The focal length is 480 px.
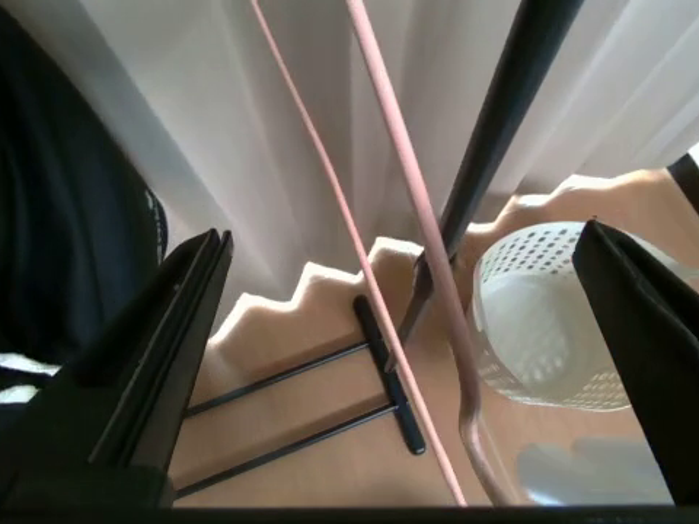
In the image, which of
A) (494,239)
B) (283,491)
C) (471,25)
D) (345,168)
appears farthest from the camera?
(494,239)

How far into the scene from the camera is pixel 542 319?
1215mm

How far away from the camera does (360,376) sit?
1195mm

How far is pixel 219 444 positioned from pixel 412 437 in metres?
0.456

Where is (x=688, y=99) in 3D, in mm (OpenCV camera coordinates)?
(736, -354, 1008)

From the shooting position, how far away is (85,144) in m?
0.363

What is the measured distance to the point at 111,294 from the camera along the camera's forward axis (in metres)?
0.404

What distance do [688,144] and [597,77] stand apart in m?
0.697

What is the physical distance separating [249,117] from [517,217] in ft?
3.167

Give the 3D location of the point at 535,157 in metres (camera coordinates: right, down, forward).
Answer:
(0.395, -0.223, 1.006)

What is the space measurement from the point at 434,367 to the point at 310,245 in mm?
437

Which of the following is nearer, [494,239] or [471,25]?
[471,25]

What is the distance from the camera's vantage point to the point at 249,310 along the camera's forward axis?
126.0cm

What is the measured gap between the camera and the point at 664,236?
133.5 cm

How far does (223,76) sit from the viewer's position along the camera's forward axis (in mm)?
529

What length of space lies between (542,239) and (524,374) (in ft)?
1.111

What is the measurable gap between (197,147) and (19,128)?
0.858 ft

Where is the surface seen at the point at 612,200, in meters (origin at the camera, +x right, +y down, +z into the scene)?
(0.774, -0.184, 1.381)

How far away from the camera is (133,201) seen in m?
0.437

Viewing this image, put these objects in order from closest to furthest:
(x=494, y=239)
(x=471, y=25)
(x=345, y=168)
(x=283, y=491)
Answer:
1. (x=471, y=25)
2. (x=345, y=168)
3. (x=283, y=491)
4. (x=494, y=239)

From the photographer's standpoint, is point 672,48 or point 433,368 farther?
point 433,368

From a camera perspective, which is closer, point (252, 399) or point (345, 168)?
point (345, 168)

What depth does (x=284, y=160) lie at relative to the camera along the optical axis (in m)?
0.771
